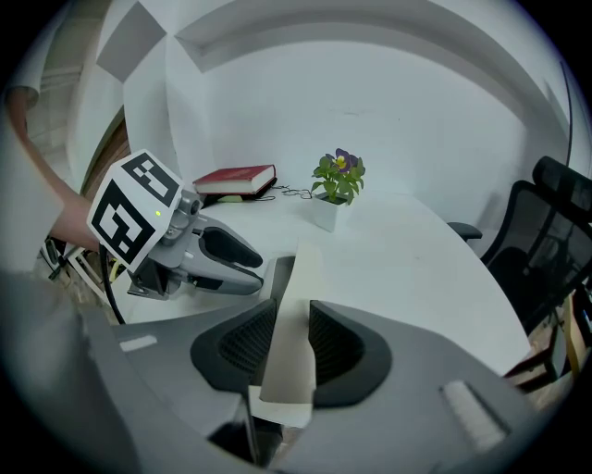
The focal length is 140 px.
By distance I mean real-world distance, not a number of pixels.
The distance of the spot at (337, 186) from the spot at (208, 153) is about 0.58m.
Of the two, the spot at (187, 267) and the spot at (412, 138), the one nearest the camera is the spot at (187, 267).
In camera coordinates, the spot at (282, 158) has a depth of 0.49m.
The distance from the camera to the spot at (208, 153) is 0.49m.
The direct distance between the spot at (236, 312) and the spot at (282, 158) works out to 0.54m.
